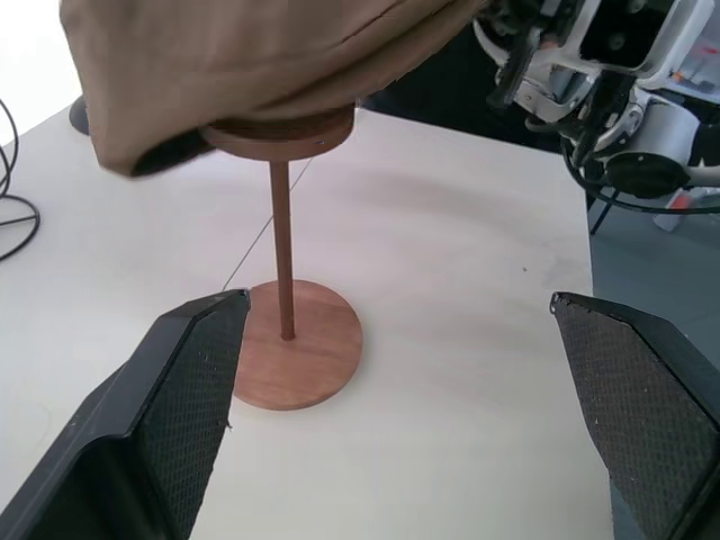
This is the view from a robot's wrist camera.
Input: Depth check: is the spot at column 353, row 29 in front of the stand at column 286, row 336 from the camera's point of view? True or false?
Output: True
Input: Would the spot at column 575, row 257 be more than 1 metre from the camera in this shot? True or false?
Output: False
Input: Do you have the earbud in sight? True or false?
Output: False
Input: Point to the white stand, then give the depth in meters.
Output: White stand not visible
